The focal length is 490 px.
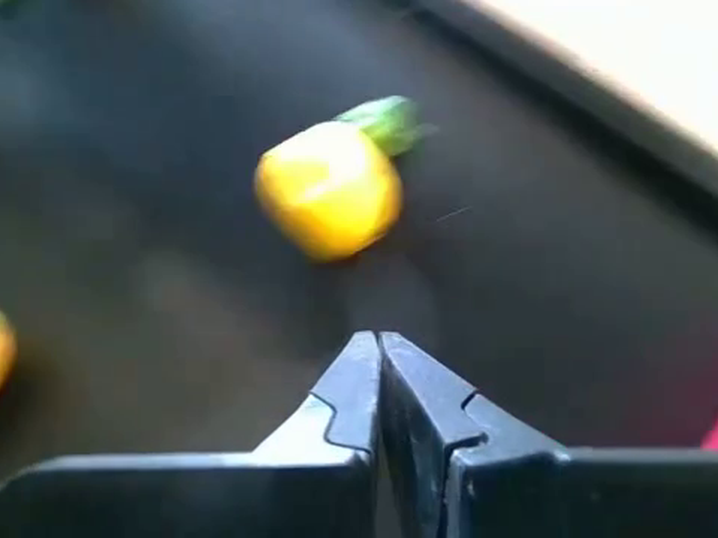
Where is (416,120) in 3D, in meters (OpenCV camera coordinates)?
(0.034, -0.088, 0.290)

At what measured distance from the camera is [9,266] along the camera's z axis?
0.918 ft

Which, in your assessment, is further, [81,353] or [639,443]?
[81,353]

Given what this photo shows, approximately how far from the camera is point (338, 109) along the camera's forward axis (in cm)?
29.7

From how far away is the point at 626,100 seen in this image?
0.857 ft

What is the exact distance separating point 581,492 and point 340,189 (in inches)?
7.93

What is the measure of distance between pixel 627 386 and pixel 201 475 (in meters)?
0.244

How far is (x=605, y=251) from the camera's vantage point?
0.255 m

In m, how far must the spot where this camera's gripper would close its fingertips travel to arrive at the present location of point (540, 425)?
0.153

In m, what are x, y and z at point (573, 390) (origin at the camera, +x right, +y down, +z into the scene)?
(0.101, 0.058, 0.233)

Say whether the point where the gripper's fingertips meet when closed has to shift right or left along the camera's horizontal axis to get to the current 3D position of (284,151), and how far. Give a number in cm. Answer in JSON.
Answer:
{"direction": "left", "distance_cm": 4.2}

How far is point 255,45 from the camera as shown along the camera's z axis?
32.1 cm

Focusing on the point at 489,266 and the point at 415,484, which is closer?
the point at 415,484

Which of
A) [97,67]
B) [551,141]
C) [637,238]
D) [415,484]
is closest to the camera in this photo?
[415,484]

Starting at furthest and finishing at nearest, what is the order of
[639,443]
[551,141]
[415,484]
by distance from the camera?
1. [551,141]
2. [639,443]
3. [415,484]

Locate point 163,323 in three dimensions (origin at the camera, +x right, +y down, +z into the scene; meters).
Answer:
(-0.107, 0.030, 0.260)

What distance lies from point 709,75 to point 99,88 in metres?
0.376

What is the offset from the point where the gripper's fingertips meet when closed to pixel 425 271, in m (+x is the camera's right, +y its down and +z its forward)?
(0.029, -0.018, 0.149)

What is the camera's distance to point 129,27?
33.7 centimetres

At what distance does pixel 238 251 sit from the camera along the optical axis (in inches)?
10.68

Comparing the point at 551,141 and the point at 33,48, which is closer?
the point at 551,141

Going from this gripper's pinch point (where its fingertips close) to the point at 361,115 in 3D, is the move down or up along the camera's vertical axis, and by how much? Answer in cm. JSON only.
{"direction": "up", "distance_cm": 10.4}

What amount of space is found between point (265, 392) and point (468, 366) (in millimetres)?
102

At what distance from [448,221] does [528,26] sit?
0.125 m

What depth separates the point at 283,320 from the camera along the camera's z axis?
256 mm

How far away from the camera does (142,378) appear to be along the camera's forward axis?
0.251 meters

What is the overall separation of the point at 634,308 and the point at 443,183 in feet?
0.381
